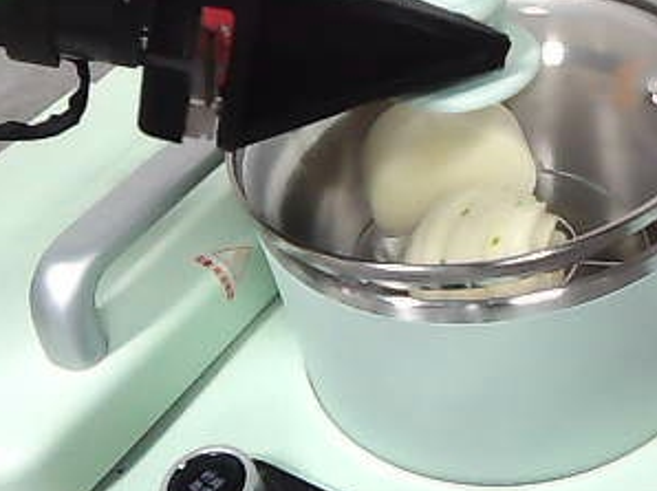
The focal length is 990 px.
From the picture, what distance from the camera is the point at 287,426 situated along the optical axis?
1.186 ft

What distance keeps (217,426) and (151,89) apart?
14.0 cm

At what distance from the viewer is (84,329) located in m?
0.349

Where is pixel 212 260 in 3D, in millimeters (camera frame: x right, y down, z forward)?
(-45, 6, 387)

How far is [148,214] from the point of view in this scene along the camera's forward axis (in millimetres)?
363

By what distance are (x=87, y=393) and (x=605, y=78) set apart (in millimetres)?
213

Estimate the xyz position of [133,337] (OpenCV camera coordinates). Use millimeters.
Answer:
(-71, 34, 363)

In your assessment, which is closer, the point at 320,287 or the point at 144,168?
the point at 320,287

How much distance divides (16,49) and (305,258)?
0.099 meters

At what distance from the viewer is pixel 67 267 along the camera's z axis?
0.346 m

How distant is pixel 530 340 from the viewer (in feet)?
0.915

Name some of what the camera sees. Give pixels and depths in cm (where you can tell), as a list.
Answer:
- glass lid (607, 86)
- small steamer (519, 362): 28.5 cm

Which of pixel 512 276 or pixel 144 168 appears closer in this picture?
pixel 512 276

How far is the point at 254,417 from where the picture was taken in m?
0.368

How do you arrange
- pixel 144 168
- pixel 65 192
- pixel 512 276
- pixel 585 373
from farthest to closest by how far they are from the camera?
1. pixel 65 192
2. pixel 144 168
3. pixel 585 373
4. pixel 512 276

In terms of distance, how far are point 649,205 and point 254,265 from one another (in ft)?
0.567

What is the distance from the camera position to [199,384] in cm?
38.6

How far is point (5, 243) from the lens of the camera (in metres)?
0.426
